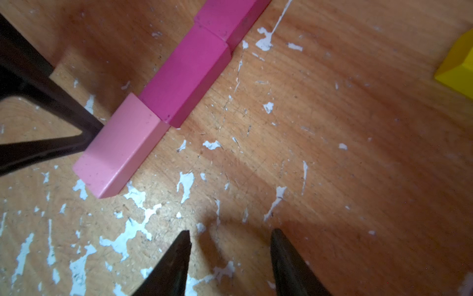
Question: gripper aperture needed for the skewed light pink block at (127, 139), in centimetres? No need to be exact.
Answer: 3 centimetres.

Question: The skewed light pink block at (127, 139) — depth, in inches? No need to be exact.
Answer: 4 inches.

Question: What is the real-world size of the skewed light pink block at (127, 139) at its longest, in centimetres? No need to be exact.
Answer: 6 centimetres.

